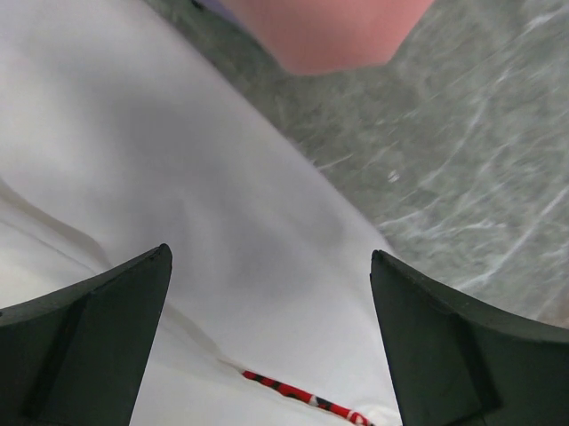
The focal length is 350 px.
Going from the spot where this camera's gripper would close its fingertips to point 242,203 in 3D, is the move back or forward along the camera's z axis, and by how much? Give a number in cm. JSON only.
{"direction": "forward", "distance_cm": 2.9}

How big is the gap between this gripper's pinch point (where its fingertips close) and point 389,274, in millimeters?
51

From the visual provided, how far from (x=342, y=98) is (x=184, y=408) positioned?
0.212 m

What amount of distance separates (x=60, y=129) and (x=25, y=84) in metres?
0.018

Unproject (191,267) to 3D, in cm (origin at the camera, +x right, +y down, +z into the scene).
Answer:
(-4.8, 2.8, 18.3)

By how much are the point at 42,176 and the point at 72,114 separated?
0.096 ft

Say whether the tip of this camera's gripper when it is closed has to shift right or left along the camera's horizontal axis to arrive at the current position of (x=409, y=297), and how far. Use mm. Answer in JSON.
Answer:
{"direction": "right", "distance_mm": 43}

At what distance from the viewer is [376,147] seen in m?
0.193

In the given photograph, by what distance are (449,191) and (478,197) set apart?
0.030 metres

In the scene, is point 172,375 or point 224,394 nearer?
point 172,375

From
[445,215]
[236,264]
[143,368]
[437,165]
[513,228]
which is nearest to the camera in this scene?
[143,368]

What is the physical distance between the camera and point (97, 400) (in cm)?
9.2

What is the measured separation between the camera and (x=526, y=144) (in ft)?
0.768

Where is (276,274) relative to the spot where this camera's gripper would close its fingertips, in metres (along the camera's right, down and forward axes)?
(0.002, 0.017, 0.055)

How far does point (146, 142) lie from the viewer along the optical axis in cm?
15.0

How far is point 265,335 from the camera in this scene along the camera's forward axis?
22.1 cm

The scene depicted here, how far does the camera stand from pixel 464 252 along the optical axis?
0.846 feet

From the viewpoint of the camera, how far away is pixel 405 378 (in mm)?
106

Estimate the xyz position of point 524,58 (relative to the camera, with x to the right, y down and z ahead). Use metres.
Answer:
(0.142, -0.093, 0.203)

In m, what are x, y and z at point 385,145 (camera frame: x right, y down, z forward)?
(0.057, -0.039, 0.194)

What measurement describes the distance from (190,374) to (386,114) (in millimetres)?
192

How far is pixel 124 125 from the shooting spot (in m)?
0.145

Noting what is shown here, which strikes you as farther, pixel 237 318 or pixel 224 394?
pixel 224 394

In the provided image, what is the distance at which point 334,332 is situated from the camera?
0.795 feet

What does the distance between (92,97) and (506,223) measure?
0.280m

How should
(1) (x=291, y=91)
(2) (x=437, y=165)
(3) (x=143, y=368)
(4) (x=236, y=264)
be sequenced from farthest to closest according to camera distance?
(2) (x=437, y=165) > (4) (x=236, y=264) > (1) (x=291, y=91) > (3) (x=143, y=368)

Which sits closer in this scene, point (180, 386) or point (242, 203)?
point (242, 203)
